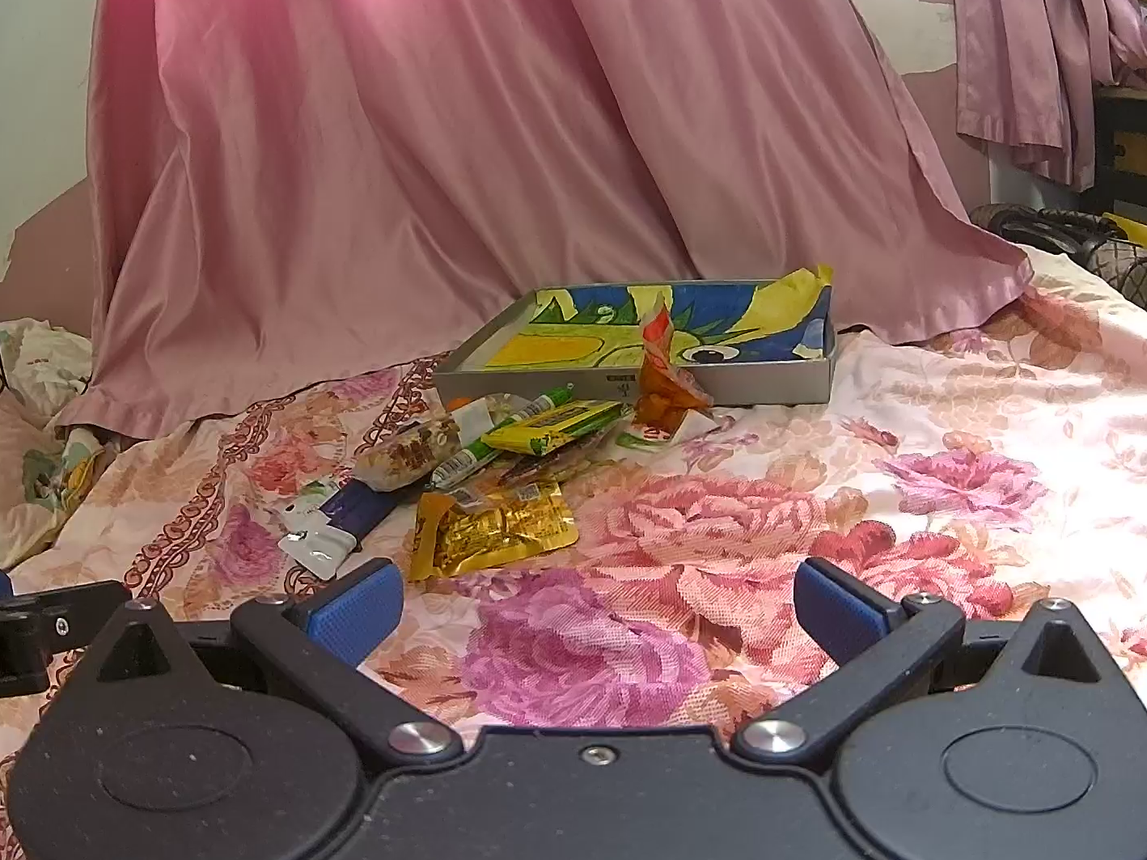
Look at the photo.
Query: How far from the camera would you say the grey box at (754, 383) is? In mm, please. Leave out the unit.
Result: 453
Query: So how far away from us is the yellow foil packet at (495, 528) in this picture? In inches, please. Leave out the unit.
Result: 14
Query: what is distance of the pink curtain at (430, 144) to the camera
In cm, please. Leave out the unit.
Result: 64
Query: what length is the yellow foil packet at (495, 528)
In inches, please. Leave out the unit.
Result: 4
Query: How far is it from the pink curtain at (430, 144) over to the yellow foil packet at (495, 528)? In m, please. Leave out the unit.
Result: 0.50
